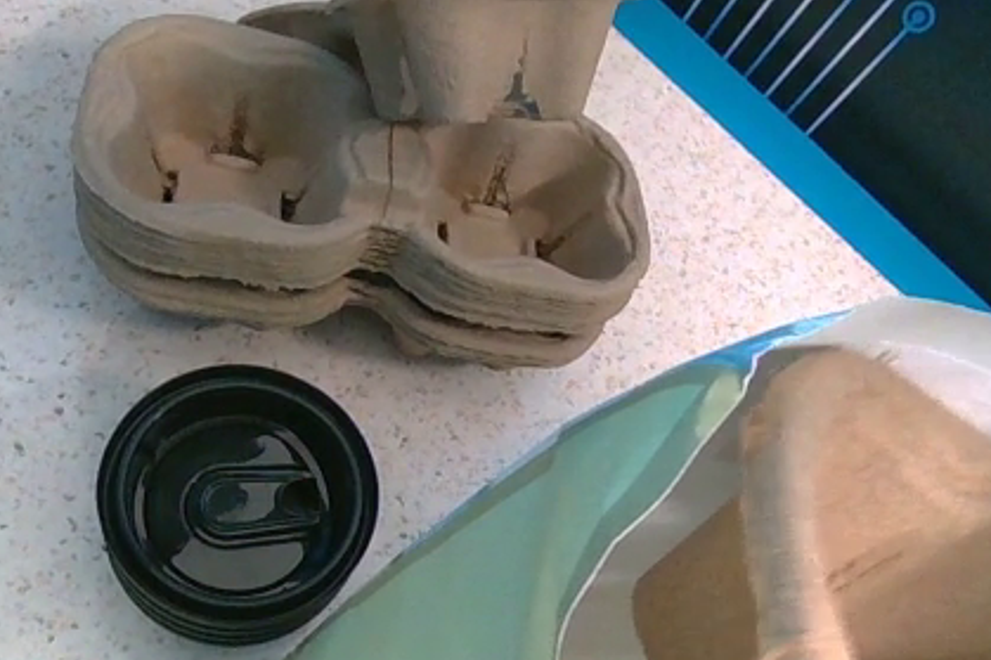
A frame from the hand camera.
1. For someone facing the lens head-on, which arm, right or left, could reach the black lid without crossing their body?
right
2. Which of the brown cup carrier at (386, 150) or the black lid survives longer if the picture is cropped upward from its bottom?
the brown cup carrier
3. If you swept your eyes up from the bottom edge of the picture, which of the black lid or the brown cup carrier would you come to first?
the black lid
